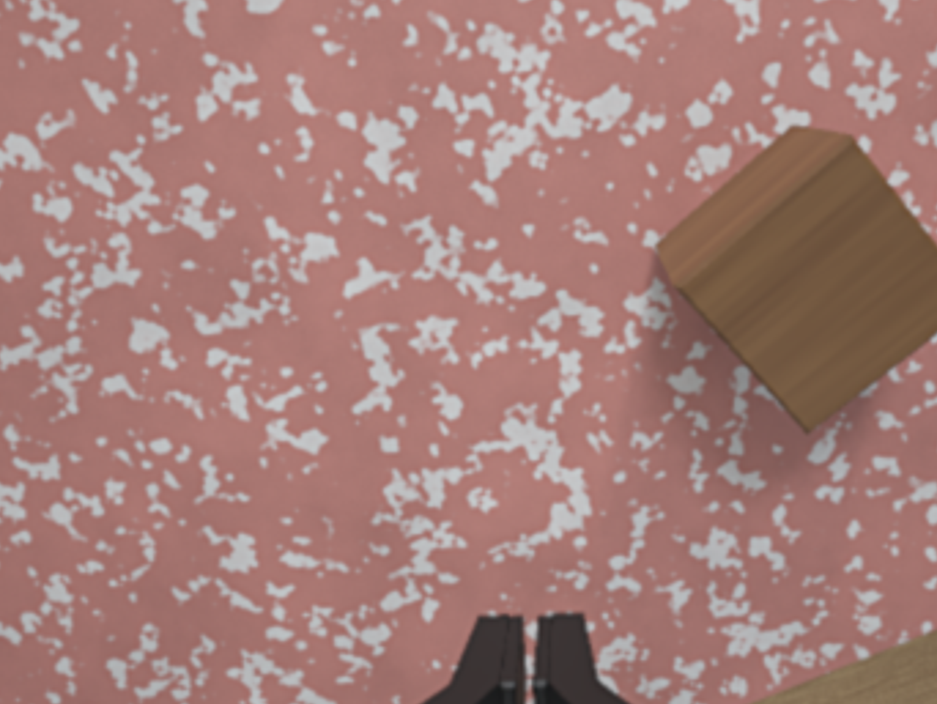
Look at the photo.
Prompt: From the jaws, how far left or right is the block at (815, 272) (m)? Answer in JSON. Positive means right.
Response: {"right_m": 0.069}

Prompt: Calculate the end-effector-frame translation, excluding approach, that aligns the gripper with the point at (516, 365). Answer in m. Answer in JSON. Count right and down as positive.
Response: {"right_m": -0.015, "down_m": -0.002}

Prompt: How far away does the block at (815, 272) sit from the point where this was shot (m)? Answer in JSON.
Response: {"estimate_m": 0.200}

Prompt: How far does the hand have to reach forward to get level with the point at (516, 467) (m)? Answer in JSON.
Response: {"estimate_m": 0.156}

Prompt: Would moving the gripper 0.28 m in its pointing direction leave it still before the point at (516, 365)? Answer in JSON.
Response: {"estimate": false}

